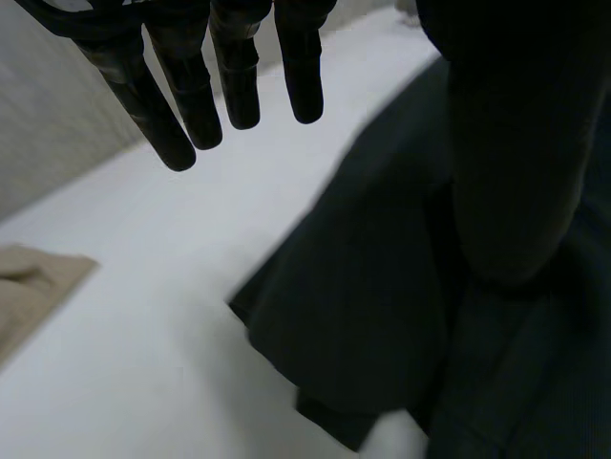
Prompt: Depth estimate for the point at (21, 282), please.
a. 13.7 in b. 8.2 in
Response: a

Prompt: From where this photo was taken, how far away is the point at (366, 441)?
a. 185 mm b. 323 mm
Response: a

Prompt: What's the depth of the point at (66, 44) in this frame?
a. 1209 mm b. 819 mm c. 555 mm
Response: c

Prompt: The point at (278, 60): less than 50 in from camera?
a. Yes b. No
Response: a

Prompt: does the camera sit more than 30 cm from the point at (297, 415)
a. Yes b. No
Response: b

